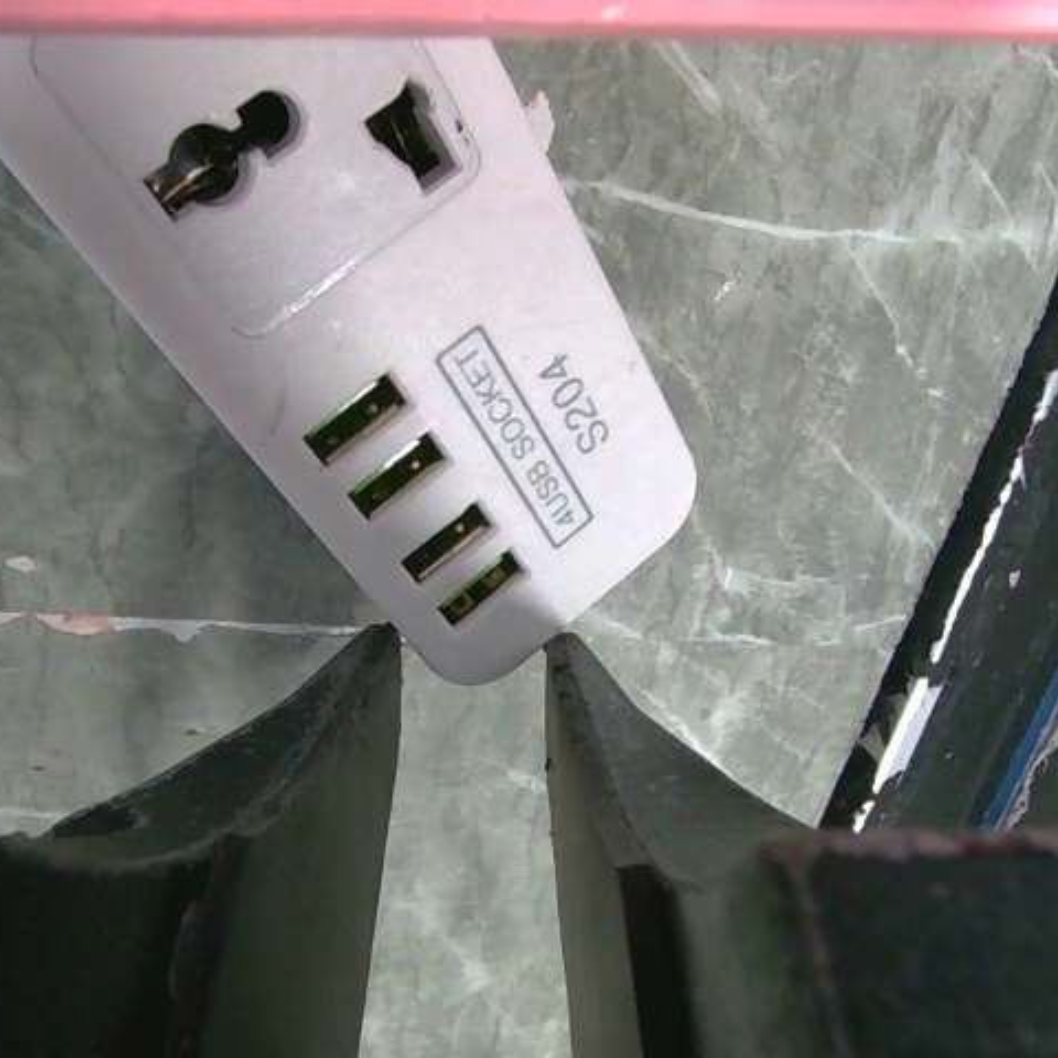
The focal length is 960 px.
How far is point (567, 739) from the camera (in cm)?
10.2
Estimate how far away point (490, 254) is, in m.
0.112
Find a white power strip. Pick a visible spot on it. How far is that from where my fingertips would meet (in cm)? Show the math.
Where the fingertips would meet: pixel (472, 647), depth ≈ 14.9 cm
White power strip: pixel (303, 192), depth ≈ 10.0 cm
Ahead = object depth - fingertip depth = 10.0 - 14.9 = -4.9 cm
Right of the fingertips ≈ -1.6 cm
Down from the fingertips ≈ -5.3 cm
Distance = √(ahead² + right² + down²) = √((-4.9)² + (-1.6)² + (-5.3)²) = 7.4 cm
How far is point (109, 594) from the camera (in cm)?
13.9
